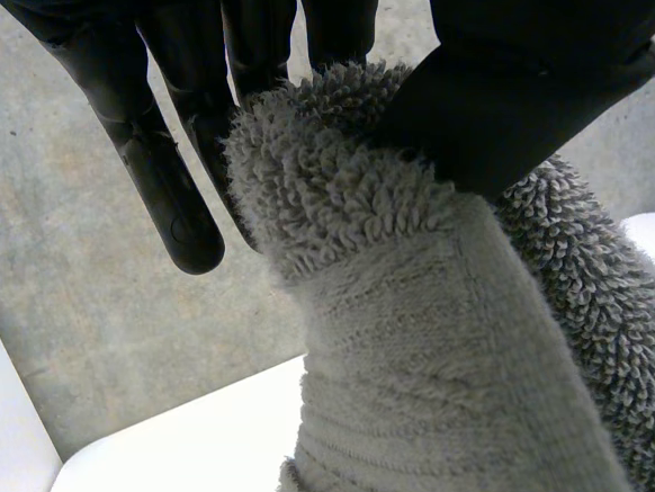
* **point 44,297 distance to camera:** 25.2 inches.
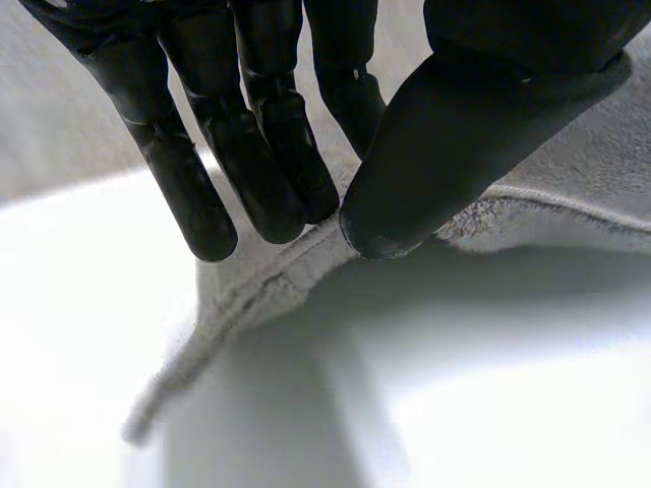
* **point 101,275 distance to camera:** 12.7 inches.
